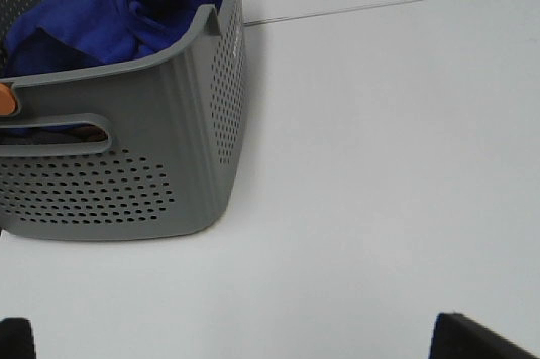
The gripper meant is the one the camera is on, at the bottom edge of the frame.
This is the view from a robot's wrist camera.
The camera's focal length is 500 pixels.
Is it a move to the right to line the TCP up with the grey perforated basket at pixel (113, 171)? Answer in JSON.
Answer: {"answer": false}
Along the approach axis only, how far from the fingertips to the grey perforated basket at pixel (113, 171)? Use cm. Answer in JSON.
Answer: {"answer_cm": 27.3}
